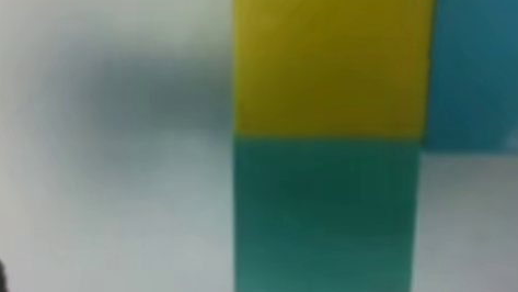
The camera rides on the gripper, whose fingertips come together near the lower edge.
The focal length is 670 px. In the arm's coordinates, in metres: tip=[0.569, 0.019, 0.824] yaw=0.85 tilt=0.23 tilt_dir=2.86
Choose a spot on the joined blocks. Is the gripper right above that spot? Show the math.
Joined blocks: at (332, 124)
Going straight down, the gripper lands at: (264, 234)
Error right in the image ≈ 0.014 m
Error up in the image ≈ 0.024 m
Image right, in the arm's axes = (cos(yaw), sin(yaw)) = (cos(0.85), sin(0.85)) = (0.660, 0.751)
Image up, in the arm's axes = (-sin(yaw), cos(yaw)) = (-0.751, 0.660)
Move = error right * image right + error up * image up = 0.014 * (0.660, 0.751) + 0.024 * (-0.751, 0.660) = (-0.009, 0.026) m
Goal = tip + move = (0.569, 0.019) + (-0.009, 0.026) = (0.560, 0.045) m
Distance to move = sqrt((-0.009)^2 + 0.026^2) = 0.028 m
Lined up (within 0.02 m)? 0.028 >= 0.02, so no
